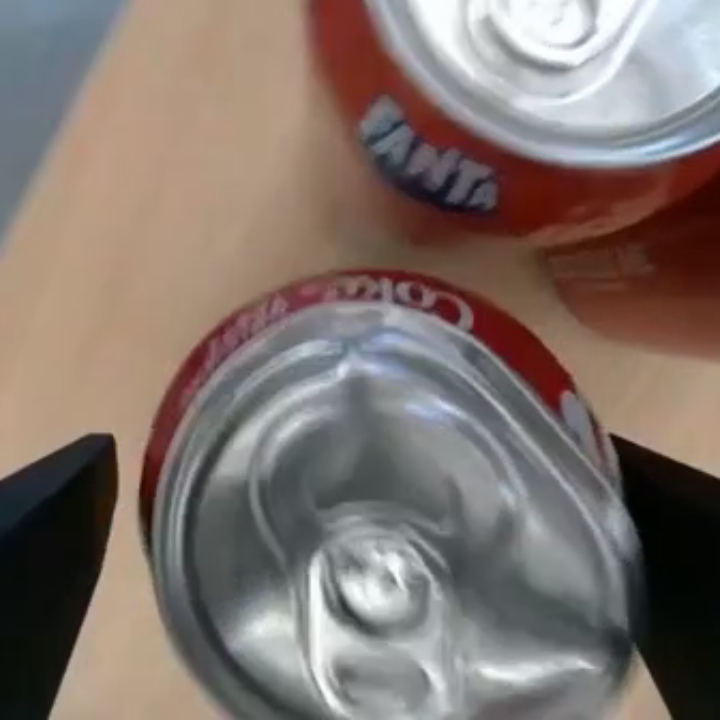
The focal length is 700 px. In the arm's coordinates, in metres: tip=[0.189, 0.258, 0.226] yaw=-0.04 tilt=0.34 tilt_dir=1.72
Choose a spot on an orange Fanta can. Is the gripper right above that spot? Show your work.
Orange Fanta can: pixel (590, 78)
Where the gripper would land: (338, 462)
Error right in the image ≈ 0.027 m
Error up in the image ≈ 0.048 m
Image right, in the arm's axes = (cos(yaw), sin(yaw)) = (cos(-0.04), sin(-0.04)) = (0.999, -0.040)
Image up, in the arm's axes = (-sin(yaw), cos(yaw)) = (0.040, 0.999)
Move = error right × image right + error up × image up = 0.027 × (0.999, -0.040) + 0.048 × (0.040, 0.999) = (0.029, 0.047) m
Target = tip + move = (0.189, 0.258) + (0.029, 0.047) = (0.218, 0.305) m
Distance to move = √(0.029² + 0.047²) = 0.055 m
Lined up (within 0.02 m)? 0.055 ≥ 0.02, so no
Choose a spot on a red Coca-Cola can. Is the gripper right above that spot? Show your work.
Red Coca-Cola can: pixel (397, 508)
Where the gripper would land: (338, 462)
Error right in the image ≈ 0.005 m
Error up in the image ≈ 0.001 m
Image right, in the arm's axes = (cos(yaw), sin(yaw)) = (cos(-0.04), sin(-0.04)) = (0.999, -0.040)
Image up, in the arm's axes = (-sin(yaw), cos(yaw)) = (0.040, 0.999)
Move = error right × image right + error up × image up = 0.005 × (0.999, -0.040) + 0.001 × (0.040, 0.999) = (0.005, 0.001) m
Target = tip + move = (0.189, 0.258) + (0.005, 0.001) = (0.194, 0.259) m
Distance to move = √(0.005² + 0.001²) = 0.005 m
Lined up (within 0.02 m)? 0.005 < 0.02, so yes
